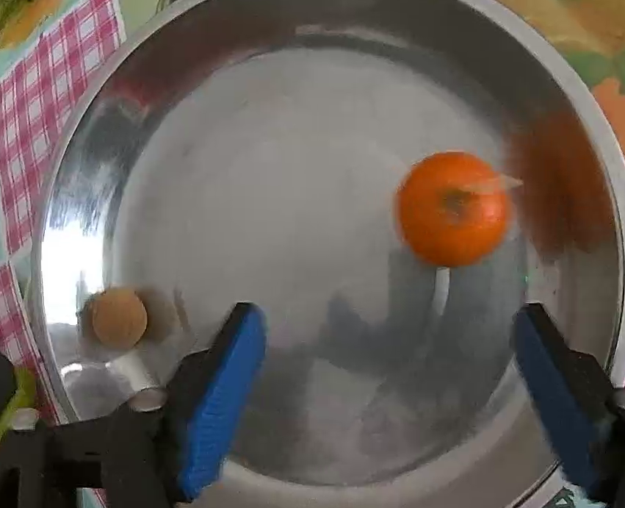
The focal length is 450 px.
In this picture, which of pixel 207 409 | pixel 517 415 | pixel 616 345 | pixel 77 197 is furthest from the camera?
pixel 77 197

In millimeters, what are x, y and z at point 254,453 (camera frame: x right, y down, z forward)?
(-27, 84, 176)

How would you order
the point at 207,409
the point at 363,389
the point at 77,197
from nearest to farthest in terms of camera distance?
the point at 207,409, the point at 363,389, the point at 77,197

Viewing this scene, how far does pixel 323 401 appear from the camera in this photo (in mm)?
169

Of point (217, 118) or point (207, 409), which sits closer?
point (207, 409)

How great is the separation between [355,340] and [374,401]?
0.025 m

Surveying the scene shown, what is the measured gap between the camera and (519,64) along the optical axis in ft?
0.417

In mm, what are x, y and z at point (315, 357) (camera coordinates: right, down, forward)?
(0, 40, 171)

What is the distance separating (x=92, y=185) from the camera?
7.41 inches

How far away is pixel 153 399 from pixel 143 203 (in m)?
0.133

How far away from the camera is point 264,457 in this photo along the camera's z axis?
175 millimetres

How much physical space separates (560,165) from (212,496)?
18.5 centimetres

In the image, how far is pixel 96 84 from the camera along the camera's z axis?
0.566 ft

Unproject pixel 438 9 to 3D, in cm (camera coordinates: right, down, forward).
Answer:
(4.3, -8.5, 13.7)

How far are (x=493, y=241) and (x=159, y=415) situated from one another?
0.349 feet

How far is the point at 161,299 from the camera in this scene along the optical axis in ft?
0.632

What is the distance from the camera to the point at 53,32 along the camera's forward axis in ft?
0.761

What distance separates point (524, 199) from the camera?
145 mm

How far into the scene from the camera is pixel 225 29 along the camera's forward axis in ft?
0.559

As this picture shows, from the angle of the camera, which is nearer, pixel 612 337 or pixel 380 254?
pixel 612 337

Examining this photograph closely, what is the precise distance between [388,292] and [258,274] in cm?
5.2

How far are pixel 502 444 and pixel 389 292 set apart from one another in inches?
2.76
